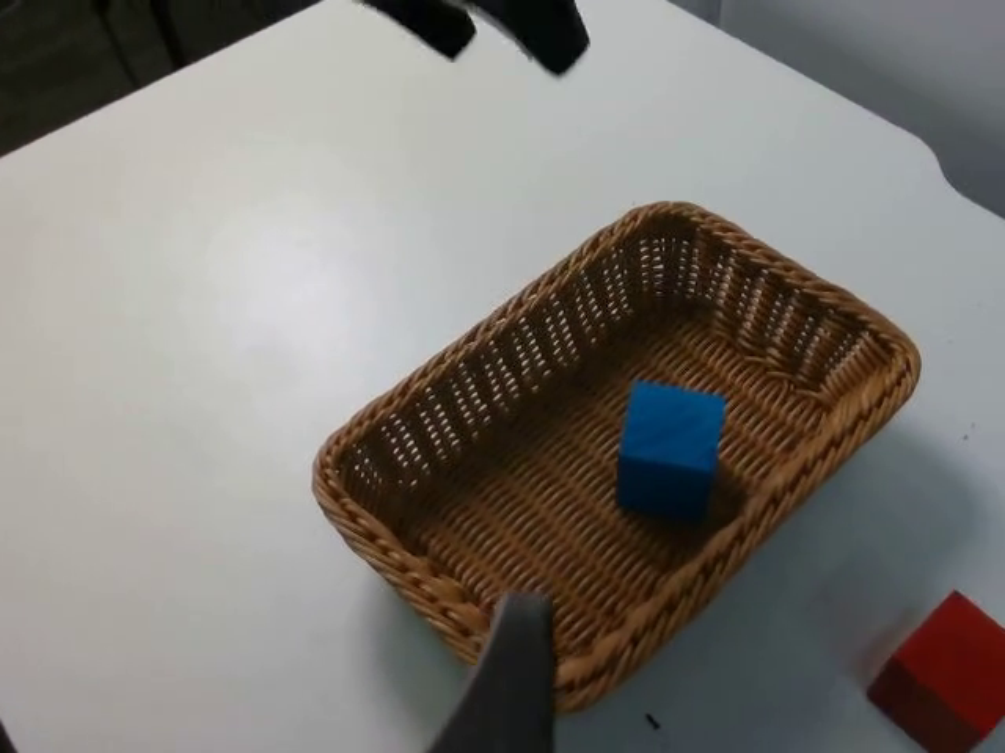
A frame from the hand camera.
> Quick one: is the blue cube at (x=672, y=452) under 0.02 meters wide?
No.
> What is the true length of the blue cube at (x=672, y=452), not its size in pixels? Reply in plain English.
Roughly 0.074 meters at its longest.
> Of the basket and the red cube at (x=942, y=673), which is a longer way from the camera? Reply in plain English.
The basket is more distant.
